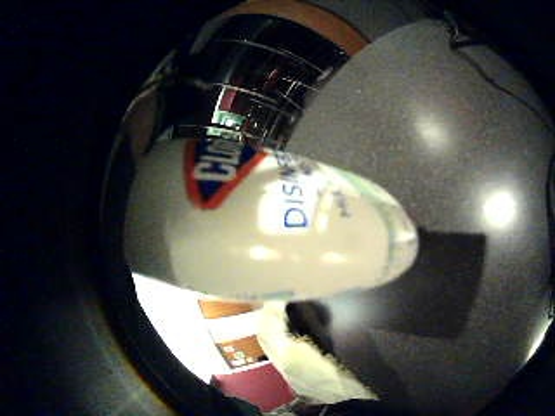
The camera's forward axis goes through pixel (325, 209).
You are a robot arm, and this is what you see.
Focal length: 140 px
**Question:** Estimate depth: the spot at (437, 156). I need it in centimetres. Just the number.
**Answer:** 10.5

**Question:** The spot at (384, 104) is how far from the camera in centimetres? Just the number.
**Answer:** 14.9

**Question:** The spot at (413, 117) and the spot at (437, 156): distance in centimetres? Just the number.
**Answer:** 5.9

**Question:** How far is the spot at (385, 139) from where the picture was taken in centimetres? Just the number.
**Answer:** 14.9

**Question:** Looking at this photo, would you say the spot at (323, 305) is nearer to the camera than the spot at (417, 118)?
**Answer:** Nope

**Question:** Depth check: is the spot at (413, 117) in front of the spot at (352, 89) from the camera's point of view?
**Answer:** Yep

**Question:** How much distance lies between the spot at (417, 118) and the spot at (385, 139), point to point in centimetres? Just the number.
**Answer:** 4.8

